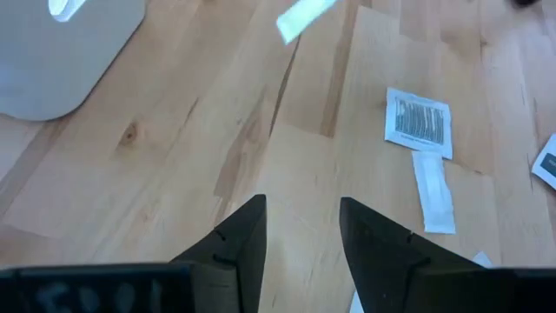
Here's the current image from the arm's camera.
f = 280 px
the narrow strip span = 0.060 metres.
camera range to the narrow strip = 0.199 metres.
